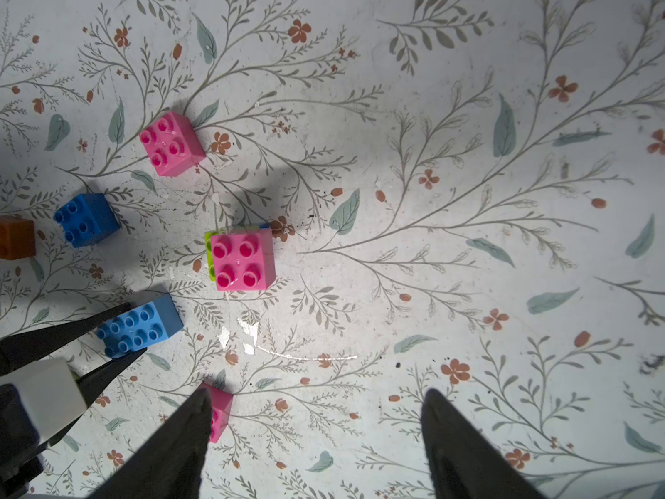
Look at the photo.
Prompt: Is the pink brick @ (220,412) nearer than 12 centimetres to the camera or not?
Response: Nope

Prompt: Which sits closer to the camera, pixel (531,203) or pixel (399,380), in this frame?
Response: Pixel (531,203) is nearer.

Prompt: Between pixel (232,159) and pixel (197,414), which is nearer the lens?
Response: It's pixel (197,414).

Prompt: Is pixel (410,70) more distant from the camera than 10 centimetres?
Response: Yep

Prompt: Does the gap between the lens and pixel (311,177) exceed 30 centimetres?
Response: Nope

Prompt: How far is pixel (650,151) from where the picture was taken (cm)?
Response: 17.3 centimetres.

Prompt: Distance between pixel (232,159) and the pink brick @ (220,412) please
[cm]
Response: Roughly 19.1 centimetres in a straight line.

